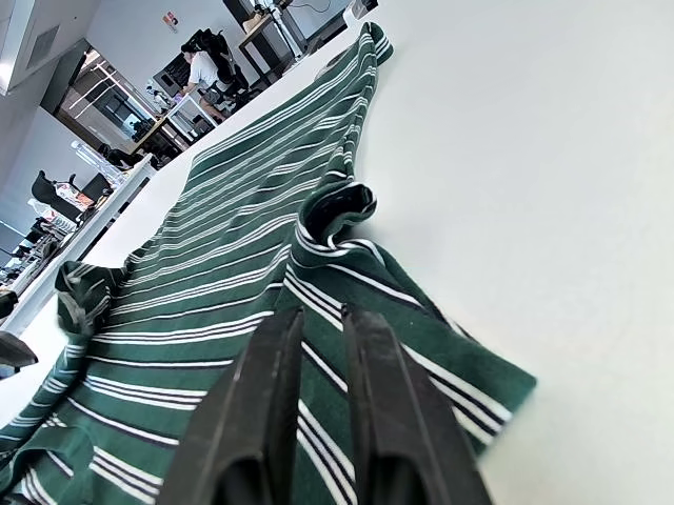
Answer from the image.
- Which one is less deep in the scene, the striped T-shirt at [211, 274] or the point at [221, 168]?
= striped T-shirt at [211, 274]
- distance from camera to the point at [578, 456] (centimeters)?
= 7.2
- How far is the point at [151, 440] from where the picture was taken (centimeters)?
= 17.8
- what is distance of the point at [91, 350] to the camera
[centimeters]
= 31.3
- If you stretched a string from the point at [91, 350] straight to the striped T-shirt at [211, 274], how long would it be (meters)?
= 0.172
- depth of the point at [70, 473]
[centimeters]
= 20.4
